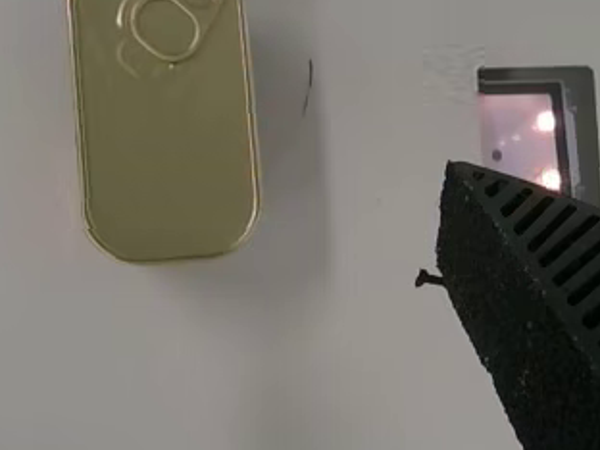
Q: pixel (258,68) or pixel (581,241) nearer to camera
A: Pixel (581,241).
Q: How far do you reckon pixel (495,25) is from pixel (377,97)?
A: Approximately 60 millimetres.
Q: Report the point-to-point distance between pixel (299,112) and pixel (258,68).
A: Approximately 24 millimetres.
